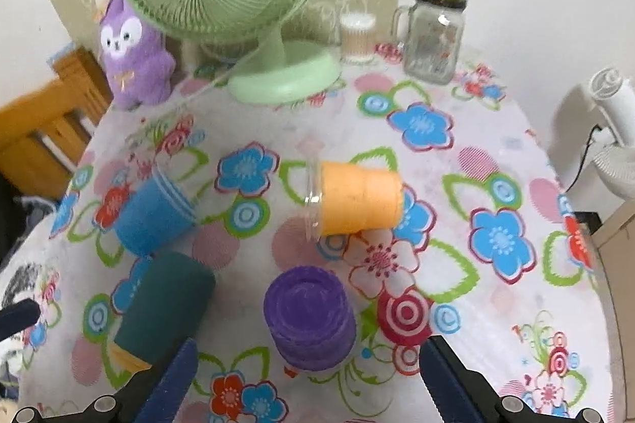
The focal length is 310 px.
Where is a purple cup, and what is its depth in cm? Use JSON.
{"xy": [309, 325], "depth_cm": 18.8}
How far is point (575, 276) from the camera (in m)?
0.242
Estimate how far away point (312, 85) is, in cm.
38.9
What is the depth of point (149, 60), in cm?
37.5
